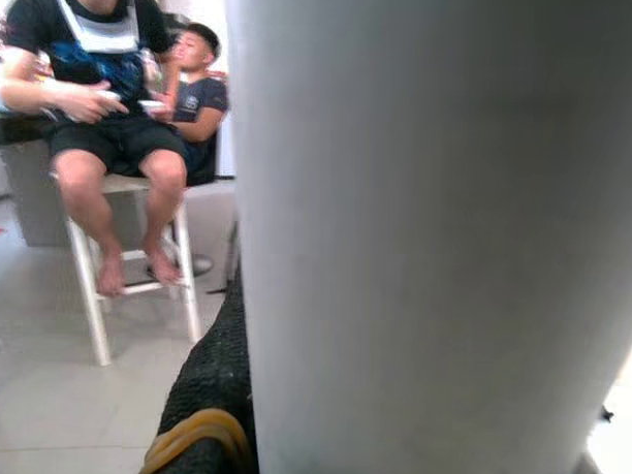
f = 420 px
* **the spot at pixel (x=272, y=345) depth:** 2 in.
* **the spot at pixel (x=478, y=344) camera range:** 2 in.
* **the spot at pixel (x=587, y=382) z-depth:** 2 in.
